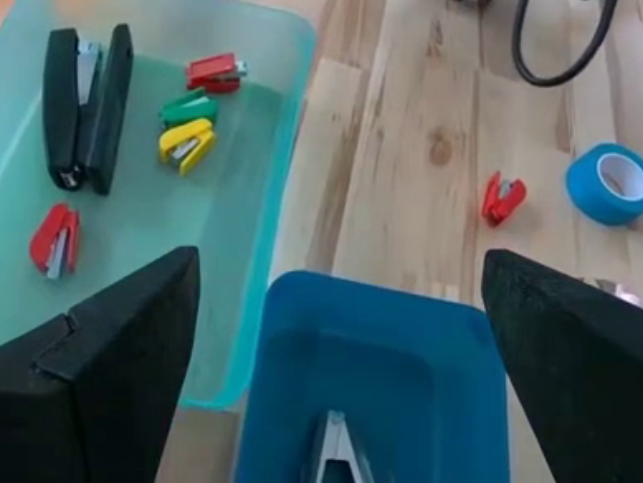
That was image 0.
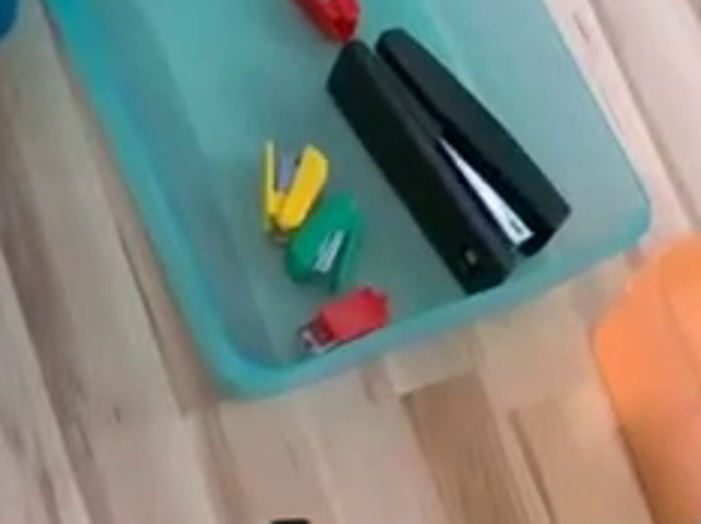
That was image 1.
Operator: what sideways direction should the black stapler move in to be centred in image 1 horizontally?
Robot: Left.
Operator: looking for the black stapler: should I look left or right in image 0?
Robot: Left.
